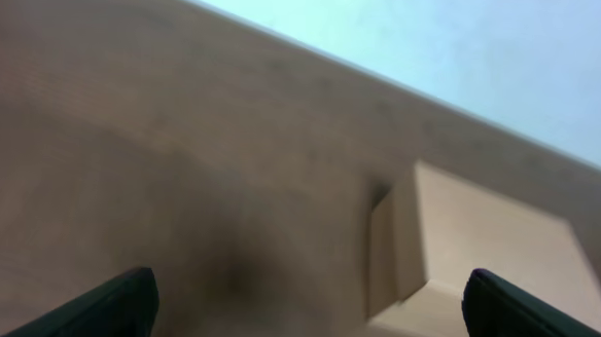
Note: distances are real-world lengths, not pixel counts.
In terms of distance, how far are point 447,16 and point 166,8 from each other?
18.80 inches

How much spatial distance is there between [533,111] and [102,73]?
78.2 cm

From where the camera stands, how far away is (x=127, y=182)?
32.6 cm

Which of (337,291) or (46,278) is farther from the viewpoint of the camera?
(337,291)

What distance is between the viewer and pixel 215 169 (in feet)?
1.223

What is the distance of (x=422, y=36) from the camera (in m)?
0.605

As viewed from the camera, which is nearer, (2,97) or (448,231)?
(448,231)

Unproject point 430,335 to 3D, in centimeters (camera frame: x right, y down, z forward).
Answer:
(12.7, 16.3, 32.1)

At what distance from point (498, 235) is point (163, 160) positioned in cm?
33.9

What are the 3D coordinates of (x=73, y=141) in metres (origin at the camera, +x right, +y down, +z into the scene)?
(-0.226, -0.027, 0.335)

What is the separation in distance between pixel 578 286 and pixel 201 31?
1.891ft

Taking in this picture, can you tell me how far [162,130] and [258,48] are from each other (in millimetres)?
253

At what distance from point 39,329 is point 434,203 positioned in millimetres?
291

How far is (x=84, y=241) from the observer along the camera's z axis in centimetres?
28.0

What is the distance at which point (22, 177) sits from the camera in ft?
0.973

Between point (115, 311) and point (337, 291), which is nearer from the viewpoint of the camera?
point (115, 311)

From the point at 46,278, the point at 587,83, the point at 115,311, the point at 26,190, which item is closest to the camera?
the point at 115,311

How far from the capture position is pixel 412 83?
2.204 ft

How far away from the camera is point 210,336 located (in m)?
0.267

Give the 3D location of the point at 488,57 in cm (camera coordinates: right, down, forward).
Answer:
(35.5, -21.1, 61.8)

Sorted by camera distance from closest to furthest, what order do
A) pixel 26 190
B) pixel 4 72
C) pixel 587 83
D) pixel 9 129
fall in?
pixel 26 190
pixel 9 129
pixel 4 72
pixel 587 83

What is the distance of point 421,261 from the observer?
0.848 ft

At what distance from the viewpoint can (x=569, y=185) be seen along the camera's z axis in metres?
0.628
